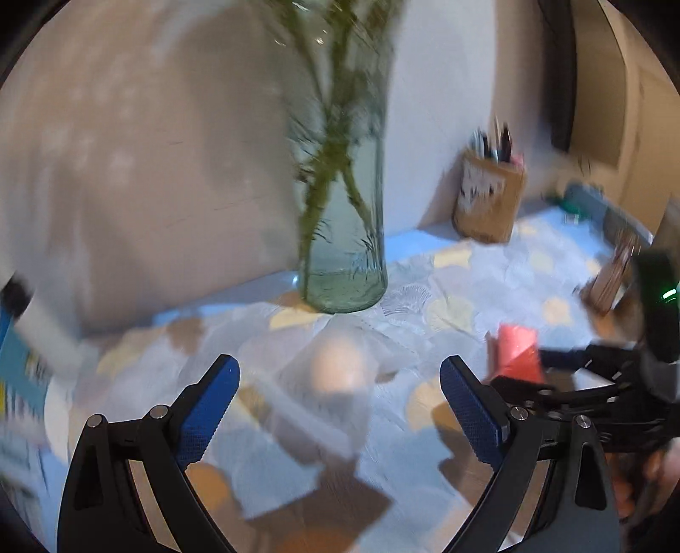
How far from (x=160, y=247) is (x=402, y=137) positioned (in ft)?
0.920

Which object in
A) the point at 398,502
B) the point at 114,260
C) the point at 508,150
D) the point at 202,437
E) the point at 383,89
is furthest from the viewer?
the point at 508,150

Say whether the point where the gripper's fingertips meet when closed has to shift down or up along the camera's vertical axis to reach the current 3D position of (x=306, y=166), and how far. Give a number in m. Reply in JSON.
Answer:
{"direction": "up", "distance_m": 0.118}

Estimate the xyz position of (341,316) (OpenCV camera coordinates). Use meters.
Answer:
(0.004, 0.029, 0.230)

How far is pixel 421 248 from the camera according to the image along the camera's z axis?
0.318 meters

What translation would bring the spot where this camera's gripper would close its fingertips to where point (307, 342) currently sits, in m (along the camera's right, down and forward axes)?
(-0.024, 0.015, 0.084)

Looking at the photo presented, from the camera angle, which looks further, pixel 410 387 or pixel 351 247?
pixel 351 247

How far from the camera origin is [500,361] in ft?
0.596

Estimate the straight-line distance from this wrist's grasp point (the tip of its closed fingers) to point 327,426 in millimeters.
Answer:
72

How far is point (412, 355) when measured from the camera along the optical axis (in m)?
0.201

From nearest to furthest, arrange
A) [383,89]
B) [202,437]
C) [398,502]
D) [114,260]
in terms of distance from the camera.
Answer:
[202,437] → [398,502] → [383,89] → [114,260]

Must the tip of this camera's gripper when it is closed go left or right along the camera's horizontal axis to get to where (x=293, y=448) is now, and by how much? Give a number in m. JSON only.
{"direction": "left", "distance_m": 0.029}

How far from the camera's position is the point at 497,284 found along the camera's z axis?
257 mm

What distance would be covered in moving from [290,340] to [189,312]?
123 millimetres

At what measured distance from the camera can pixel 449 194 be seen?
342 mm

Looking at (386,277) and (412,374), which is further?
(386,277)

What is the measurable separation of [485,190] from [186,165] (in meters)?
0.333

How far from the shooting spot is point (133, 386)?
163 millimetres

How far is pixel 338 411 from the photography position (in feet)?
0.558

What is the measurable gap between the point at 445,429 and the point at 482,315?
121mm

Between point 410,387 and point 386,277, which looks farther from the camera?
point 386,277

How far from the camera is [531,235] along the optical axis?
1.084 feet

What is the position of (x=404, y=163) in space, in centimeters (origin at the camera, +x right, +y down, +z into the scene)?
(8.0, -14.2, 27.9)

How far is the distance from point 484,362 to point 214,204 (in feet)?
0.911

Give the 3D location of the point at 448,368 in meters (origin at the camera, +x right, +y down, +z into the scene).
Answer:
(0.047, 0.036, 0.099)

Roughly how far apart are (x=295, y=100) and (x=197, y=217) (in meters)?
0.142

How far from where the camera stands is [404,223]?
341 mm
